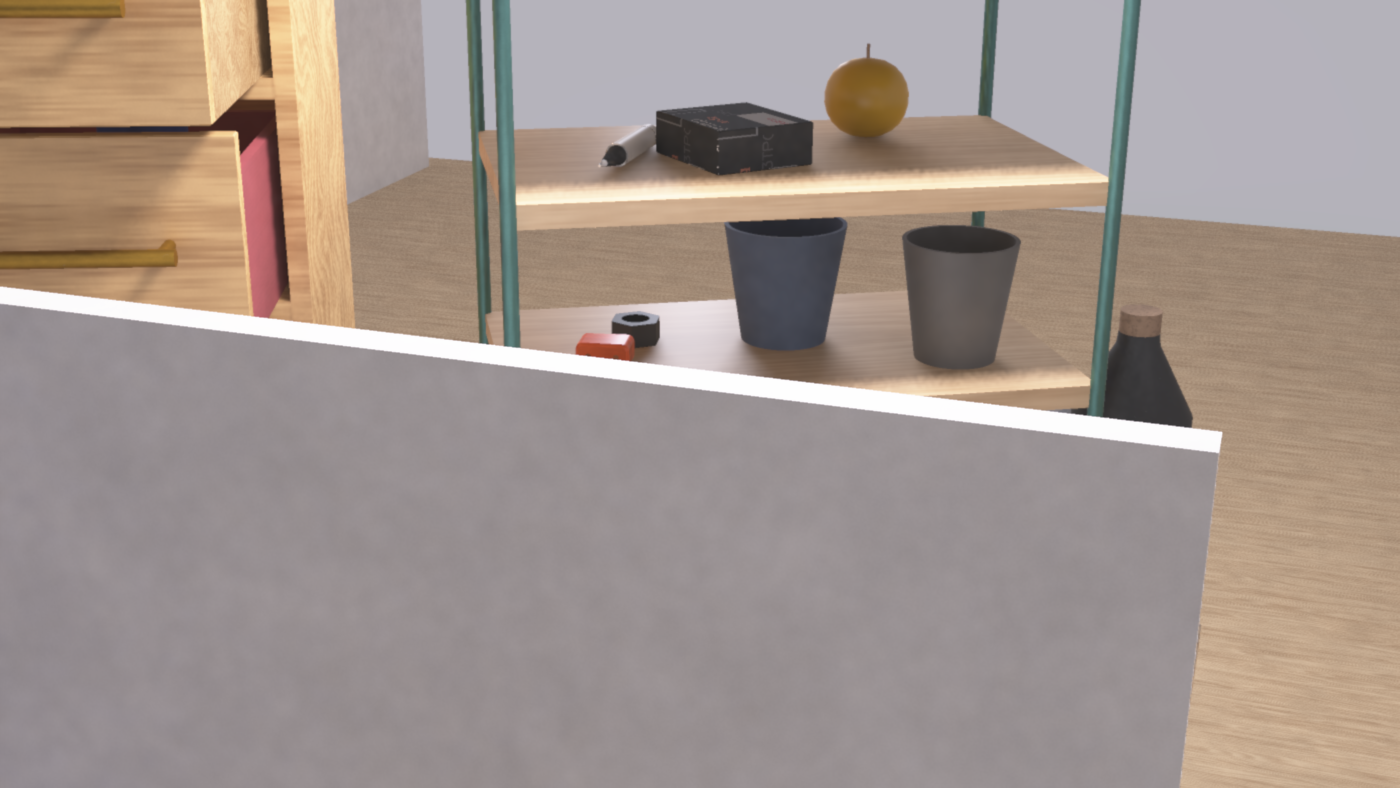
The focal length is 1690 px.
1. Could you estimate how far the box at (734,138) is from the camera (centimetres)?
Roughly 109cm.
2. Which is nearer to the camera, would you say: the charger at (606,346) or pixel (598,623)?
Pixel (598,623).
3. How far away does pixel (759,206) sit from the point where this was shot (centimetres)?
Roughly 104cm.
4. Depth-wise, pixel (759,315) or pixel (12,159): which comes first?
Pixel (12,159).
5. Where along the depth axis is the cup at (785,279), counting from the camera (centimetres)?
Roughly 117cm.
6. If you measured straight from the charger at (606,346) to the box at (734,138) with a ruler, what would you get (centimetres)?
Roughly 17cm.
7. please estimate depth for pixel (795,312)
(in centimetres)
Roughly 118cm.
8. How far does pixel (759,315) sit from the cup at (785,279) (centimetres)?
Roughly 4cm.
